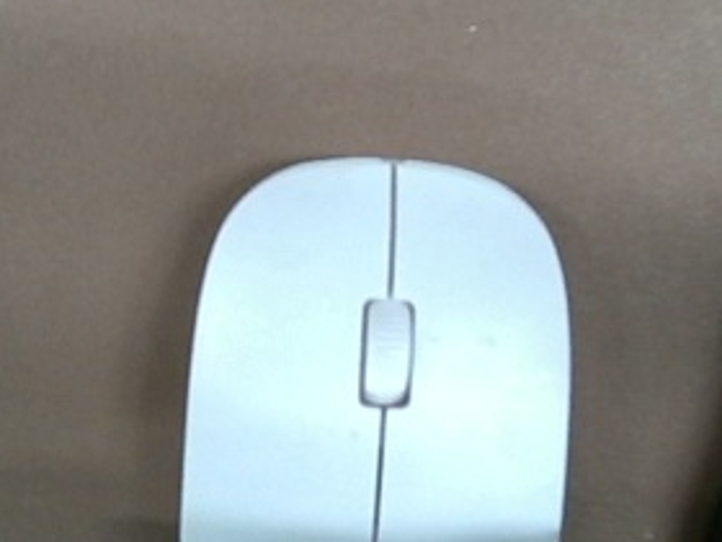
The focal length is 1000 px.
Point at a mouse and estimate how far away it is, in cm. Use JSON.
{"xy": [380, 360], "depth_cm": 14.0}
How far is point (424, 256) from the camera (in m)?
0.141
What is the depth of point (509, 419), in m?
0.142
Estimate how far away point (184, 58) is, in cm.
15.1
